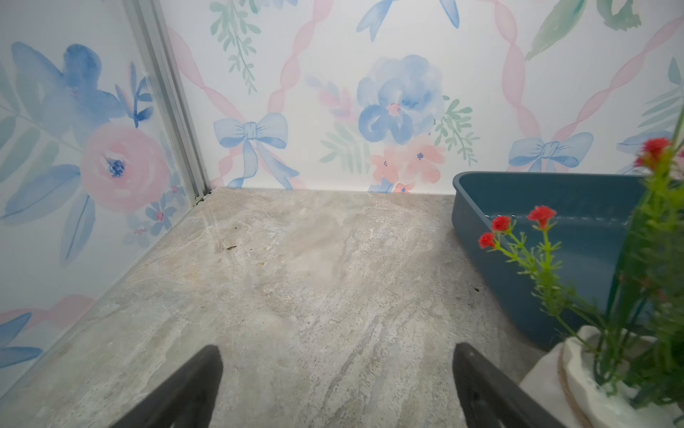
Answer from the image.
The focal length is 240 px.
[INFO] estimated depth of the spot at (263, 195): 45 cm.
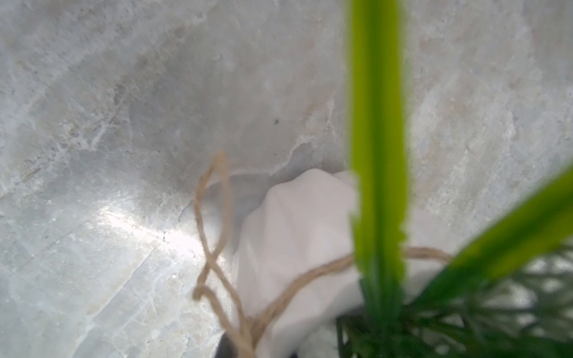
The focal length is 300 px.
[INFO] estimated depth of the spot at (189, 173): 13 cm.
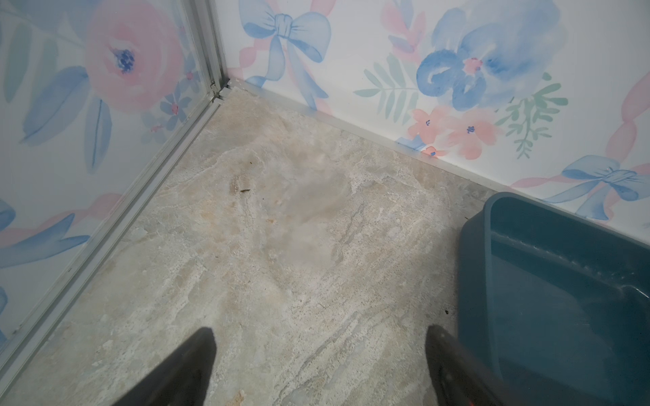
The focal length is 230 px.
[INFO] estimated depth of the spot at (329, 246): 31 cm.
